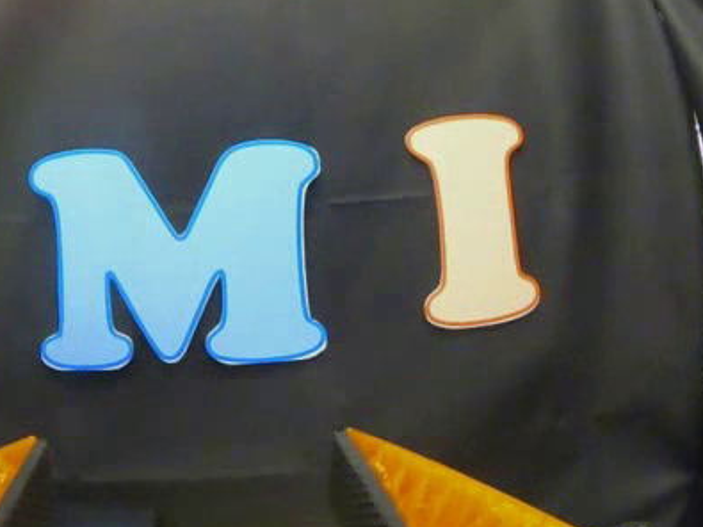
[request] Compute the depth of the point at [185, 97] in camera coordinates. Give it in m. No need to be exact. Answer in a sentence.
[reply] The scene depth at the point at [185, 97] is 0.61 m.
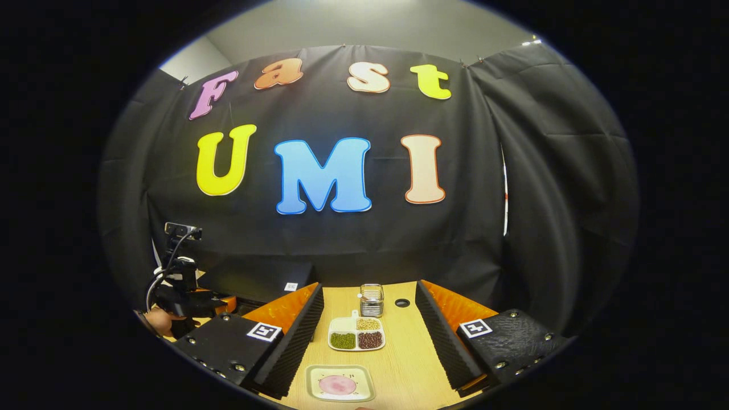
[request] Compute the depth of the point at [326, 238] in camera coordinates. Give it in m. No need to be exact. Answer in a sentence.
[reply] The scene depth at the point at [326, 238] is 0.63 m.
